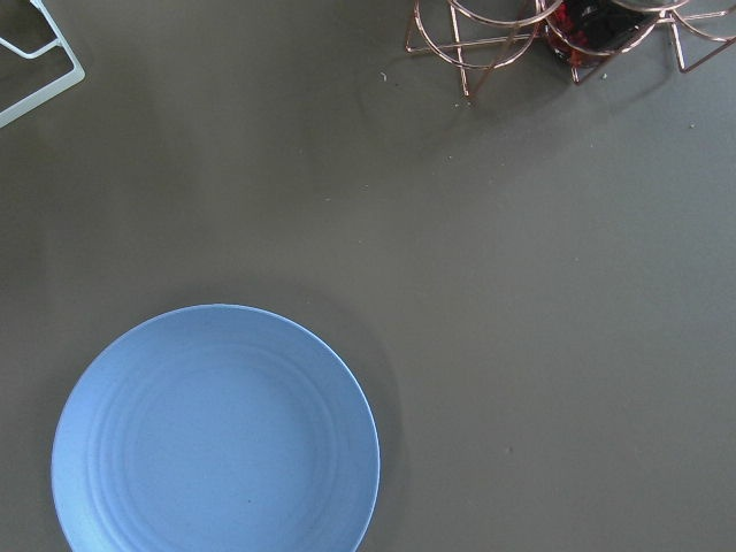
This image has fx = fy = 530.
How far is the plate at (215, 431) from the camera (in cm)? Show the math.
Real size ~ 21.9 cm
Opposite edges: (58, 428), (375, 428)
Size in pixels = 375 - 58 = 317 px
Depth = focal length * real size / size in pixels = 530 * 21.9 / 317 = 36.6 cm
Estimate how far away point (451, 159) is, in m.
0.414
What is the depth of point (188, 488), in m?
0.393
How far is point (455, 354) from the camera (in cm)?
40.9
